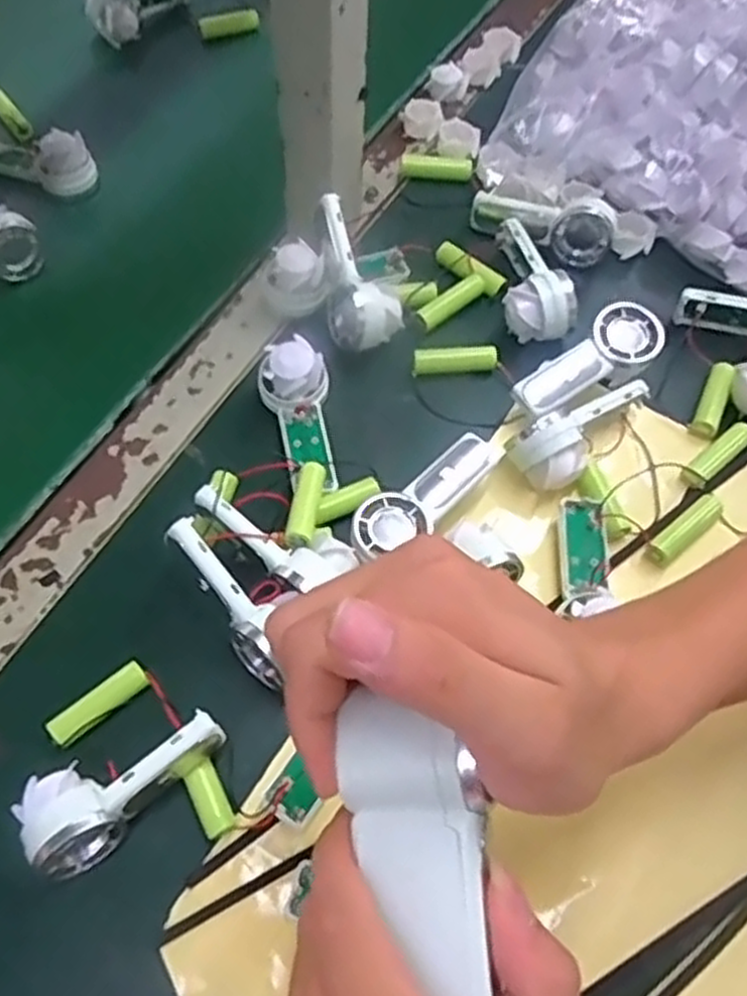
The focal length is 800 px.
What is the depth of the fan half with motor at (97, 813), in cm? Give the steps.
Opposite edges: (14, 817), (225, 732)
True size ≈ 10.1 cm
Apparent size = √((225 − 14)² + (817 − 732)²) = 227 px
Depth = focal length × true size ÷ apparent size = 800 × 10.1 ÷ 227 = 35.6 cm
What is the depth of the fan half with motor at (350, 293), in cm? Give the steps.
Opposite edges: (336, 193), (347, 351)
True size ≈ 9.6 cm
Apparent size = √((347 − 336)² + (351 − 193)²) = 158 px
Depth = focal length × true size ÷ apparent size = 800 × 9.6 ÷ 158 = 48.6 cm
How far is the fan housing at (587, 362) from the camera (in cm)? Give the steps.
Opposite edges: (532, 417), (653, 313)
True size ≈ 9.4 cm
Apparent size = √((653 − 532)² + (417 − 313)²) = 160 px
Depth = focal length × true size ÷ apparent size = 800 × 9.4 ÷ 160 = 47.0 cm
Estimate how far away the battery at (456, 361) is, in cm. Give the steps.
Opposite edges: (413, 363), (498, 357)
True size ≈ 5.2 cm
Apparent size = √((498 − 413)² + (363 − 357)²) = 85 px
Depth = focal length × true size ÷ apparent size = 800 × 5.2 ÷ 85 = 48.9 cm
